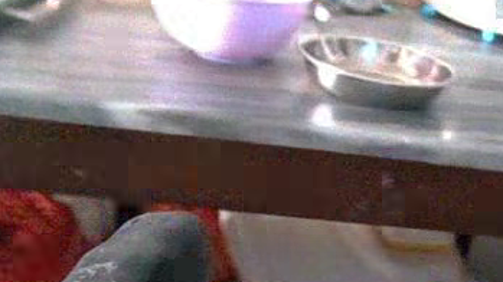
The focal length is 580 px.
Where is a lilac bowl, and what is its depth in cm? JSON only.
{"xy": [235, 16], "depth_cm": 45.7}
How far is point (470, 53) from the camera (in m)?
0.720
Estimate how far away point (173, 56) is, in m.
0.493
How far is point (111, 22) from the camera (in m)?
0.555
